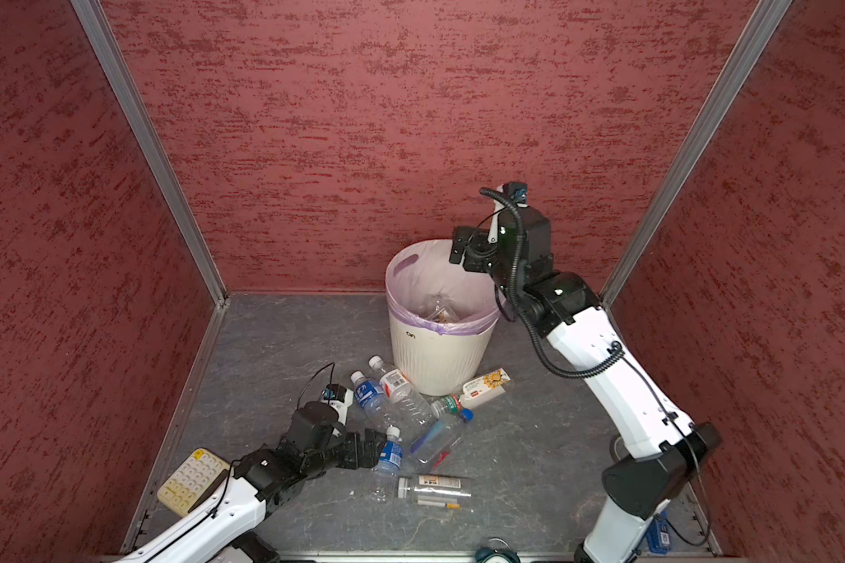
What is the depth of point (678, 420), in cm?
45.4
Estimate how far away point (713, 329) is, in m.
0.860
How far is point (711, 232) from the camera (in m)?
0.867
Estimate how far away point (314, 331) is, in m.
1.153
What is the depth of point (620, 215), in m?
1.054
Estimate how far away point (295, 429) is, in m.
0.612
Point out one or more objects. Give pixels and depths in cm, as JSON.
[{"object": "white ribbed waste bin", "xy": [444, 365], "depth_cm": 90.2}]
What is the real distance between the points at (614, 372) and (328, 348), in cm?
77.4
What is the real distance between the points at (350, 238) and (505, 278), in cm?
63.4
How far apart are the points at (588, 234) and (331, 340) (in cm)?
75.6
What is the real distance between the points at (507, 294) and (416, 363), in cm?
37.8
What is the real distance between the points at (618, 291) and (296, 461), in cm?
107.0
